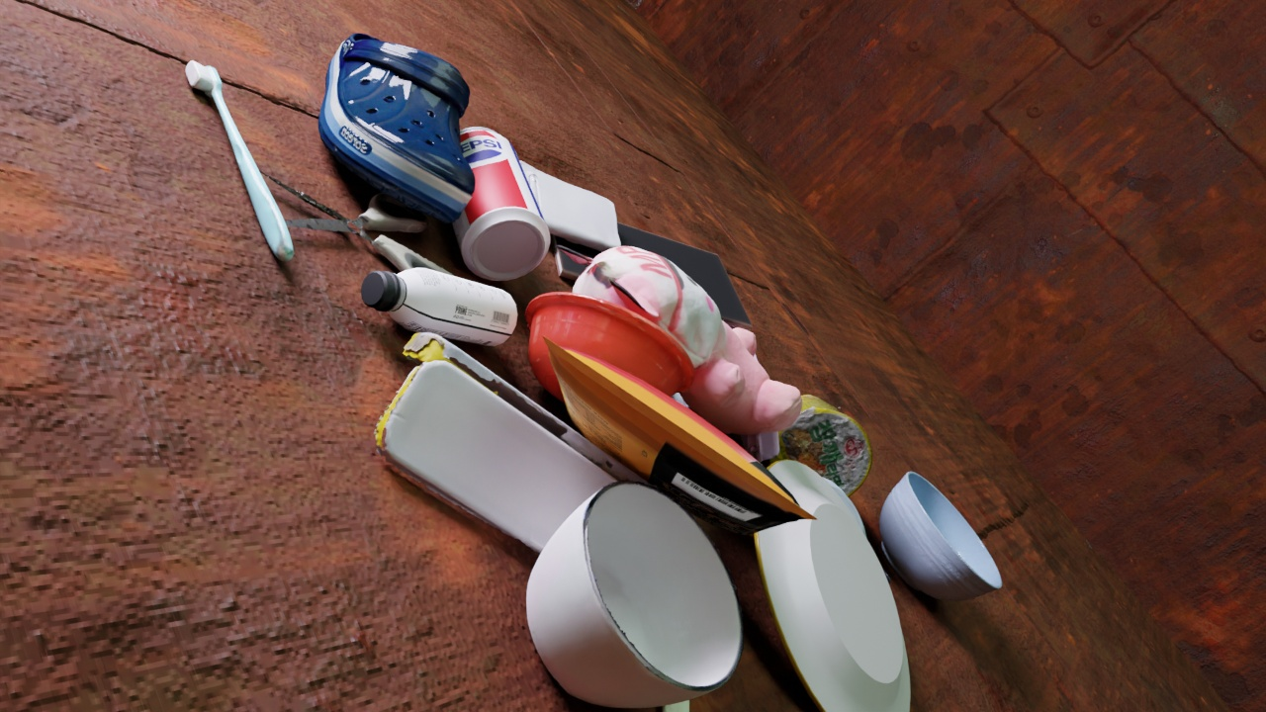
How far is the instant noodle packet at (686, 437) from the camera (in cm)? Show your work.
Opposite edges: (545, 338), (804, 518)
Real size ≈ 19.1 cm
Size in the image = √((804 − 545)² + (518 − 338)²) = 315 px
Focal length ≈ 910 px
Distance from the camera = focal length × real size ÷ size in the image = 910 × 19.1 ÷ 315 = 55.2 cm
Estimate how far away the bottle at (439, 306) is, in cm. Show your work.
Opposite edges: (360, 286), (518, 319)
Real size ≈ 10.4 cm
Size in the image = √((518 − 360)² + (319 − 286)²) = 161 px
Distance from the camera = focal length × real size ÷ size in the image = 910 × 10.4 ÷ 161 = 58.8 cm
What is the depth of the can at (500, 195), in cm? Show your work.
Opposite edges: (463, 128), (524, 275)
Real size ≈ 13.0 cm
Size in the image = √((524 − 463)² + (275 − 128)²) = 159 px
Distance from the camera = focal length × real size ÷ size in the image = 910 × 13.0 ÷ 159 = 74.4 cm
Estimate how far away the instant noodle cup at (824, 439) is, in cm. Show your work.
Opposite edges: (780, 432), (867, 476)
Real size ≈ 9.9 cm
Size in the image = √((867 − 780)² + (476 − 432)²) = 97 px
Distance from the camera = focal length × real size ÷ size in the image = 910 × 9.9 ÷ 97 = 92.9 cm
